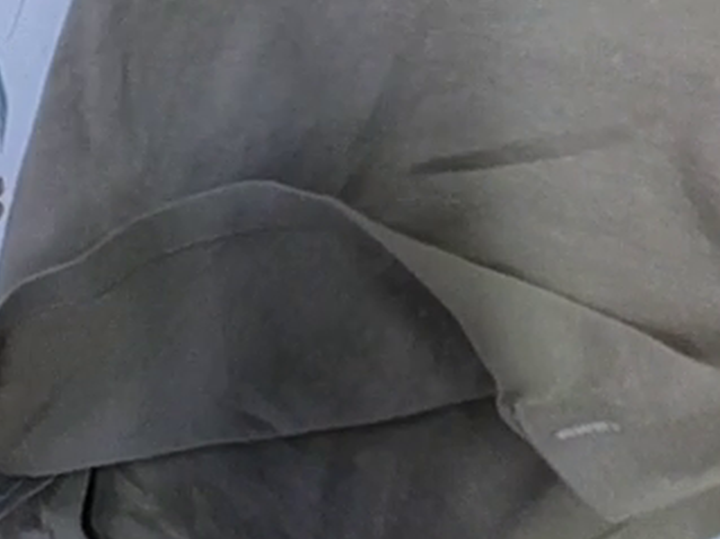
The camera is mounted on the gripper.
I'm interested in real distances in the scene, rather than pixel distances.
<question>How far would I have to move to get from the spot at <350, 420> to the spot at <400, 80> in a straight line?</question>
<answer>5.5 cm</answer>
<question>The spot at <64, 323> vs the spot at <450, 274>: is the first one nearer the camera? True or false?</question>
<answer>false</answer>
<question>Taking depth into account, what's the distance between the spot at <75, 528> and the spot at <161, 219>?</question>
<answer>7.4 cm</answer>
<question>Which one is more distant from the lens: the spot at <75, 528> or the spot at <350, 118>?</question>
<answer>the spot at <75, 528></answer>
